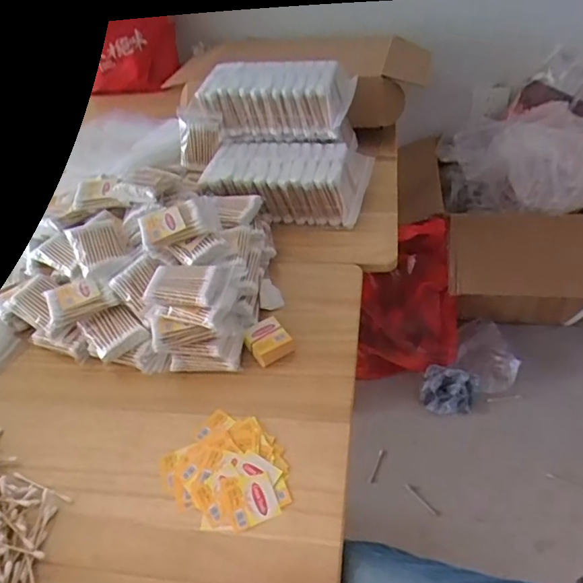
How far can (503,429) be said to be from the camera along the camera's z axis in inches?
40.14

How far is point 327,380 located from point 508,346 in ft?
2.589

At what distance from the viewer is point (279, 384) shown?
1.733ft

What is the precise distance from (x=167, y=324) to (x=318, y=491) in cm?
22.9

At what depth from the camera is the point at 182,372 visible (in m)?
0.548

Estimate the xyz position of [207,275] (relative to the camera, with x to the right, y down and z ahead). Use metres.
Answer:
(-0.088, -0.017, 0.540)

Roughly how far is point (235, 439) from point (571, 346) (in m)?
1.000

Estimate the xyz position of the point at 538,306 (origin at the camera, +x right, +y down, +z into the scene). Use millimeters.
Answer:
(511, 31, 1057)

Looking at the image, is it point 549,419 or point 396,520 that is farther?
point 549,419

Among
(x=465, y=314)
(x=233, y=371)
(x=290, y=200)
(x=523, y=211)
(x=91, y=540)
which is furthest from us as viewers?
(x=465, y=314)

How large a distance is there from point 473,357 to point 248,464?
80.6 centimetres

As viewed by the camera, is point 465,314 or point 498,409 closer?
point 498,409

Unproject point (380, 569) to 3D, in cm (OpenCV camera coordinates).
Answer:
(7.0, 21.8, 40.1)

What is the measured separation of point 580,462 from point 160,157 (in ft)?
3.070

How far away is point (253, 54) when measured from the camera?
1.328m

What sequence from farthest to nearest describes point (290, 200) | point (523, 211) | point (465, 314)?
point (465, 314) > point (523, 211) > point (290, 200)

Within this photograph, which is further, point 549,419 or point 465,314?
point 465,314

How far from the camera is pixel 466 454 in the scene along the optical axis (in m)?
1.001

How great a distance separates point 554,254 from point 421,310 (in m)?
0.286

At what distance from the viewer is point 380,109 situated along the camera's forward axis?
0.982m

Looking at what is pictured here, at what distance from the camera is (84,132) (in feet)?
3.354

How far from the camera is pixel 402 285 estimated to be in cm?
110.2

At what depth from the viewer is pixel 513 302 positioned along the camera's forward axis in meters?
1.052
